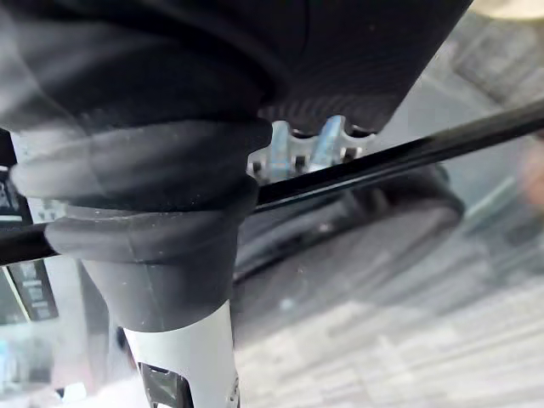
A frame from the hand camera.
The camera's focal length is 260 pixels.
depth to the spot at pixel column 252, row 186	6.8cm
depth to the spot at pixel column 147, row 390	7.9cm
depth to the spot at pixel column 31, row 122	4.1cm
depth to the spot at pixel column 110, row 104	4.1cm
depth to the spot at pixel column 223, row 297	7.3cm
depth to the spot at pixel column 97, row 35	3.4cm
